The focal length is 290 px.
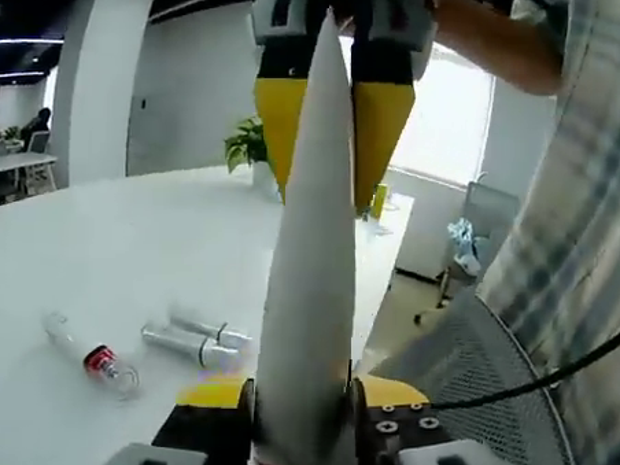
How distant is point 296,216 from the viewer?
83 millimetres

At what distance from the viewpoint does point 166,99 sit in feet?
9.373

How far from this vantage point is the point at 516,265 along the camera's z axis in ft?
0.616

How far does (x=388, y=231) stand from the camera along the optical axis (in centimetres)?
96.7

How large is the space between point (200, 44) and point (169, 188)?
262.8 centimetres

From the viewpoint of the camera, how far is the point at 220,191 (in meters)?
1.076

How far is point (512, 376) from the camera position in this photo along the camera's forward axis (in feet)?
0.476

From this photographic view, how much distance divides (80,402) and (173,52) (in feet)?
12.224

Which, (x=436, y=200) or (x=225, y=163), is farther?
(x=225, y=163)

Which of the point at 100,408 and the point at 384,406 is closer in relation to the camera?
the point at 384,406

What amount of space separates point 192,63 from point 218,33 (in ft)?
1.498

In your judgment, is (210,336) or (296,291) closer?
(296,291)

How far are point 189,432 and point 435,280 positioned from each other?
2.676 metres

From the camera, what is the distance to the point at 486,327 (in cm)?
19.9

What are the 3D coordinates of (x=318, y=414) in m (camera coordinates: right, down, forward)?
(0.004, 0.061, 0.083)

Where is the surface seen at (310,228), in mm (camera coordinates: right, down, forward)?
(0, -1, 83)

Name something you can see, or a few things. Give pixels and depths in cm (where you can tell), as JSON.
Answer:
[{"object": "white tube", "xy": [310, 269], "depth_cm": 8.4}, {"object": "clear bottle", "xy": [93, 358]}]

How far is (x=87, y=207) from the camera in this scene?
0.679 m
